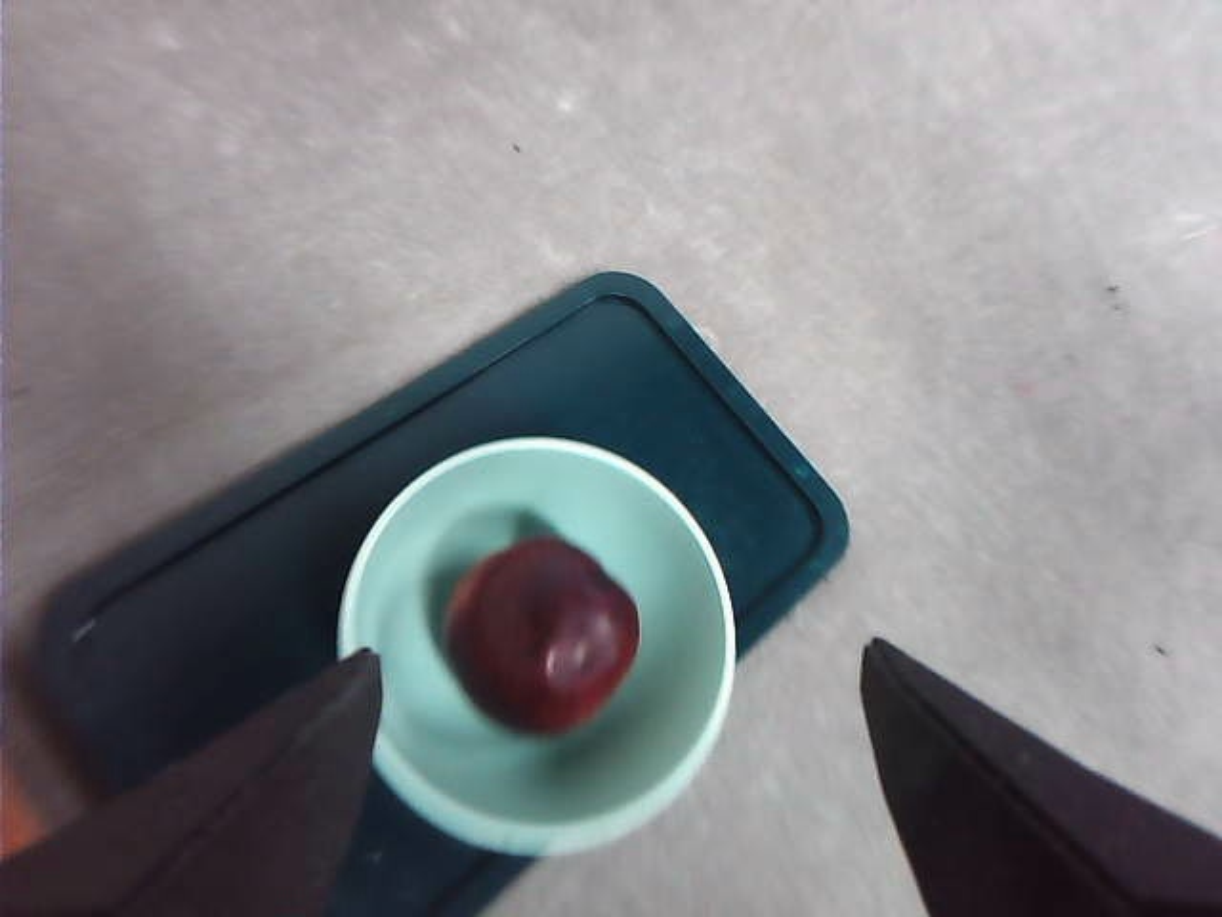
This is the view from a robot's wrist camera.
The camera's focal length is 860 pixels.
farther from camera (the bowl near column 673, row 554 vs the plum near column 545, row 637) = the bowl
true width of the plum near column 545, row 637 = 6 centimetres
the bowl near column 673, row 554 to the plum near column 545, row 637 straight line = 6 centimetres
